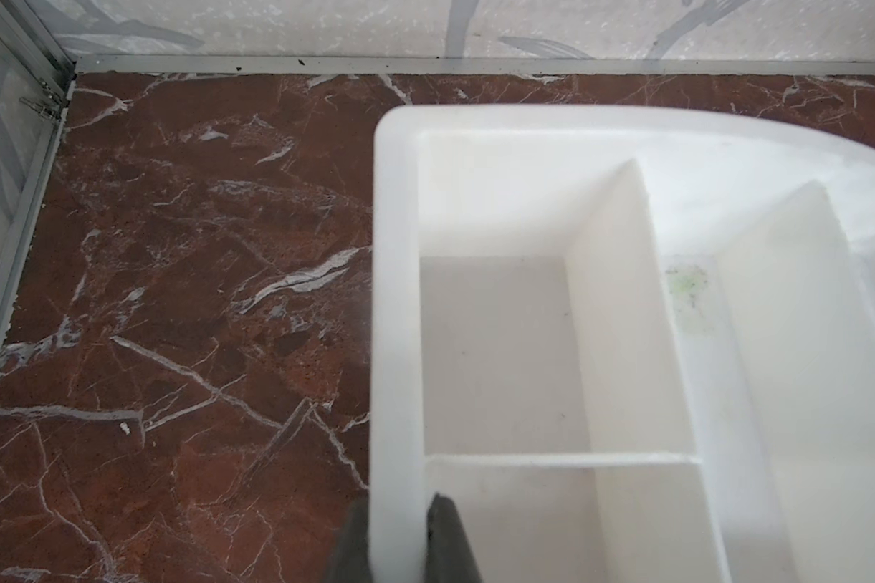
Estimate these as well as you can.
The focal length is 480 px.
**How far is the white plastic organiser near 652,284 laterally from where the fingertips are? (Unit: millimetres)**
69 millimetres to the right

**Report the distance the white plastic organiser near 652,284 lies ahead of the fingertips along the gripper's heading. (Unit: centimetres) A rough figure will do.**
5 centimetres

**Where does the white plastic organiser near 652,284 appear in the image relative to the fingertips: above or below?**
above

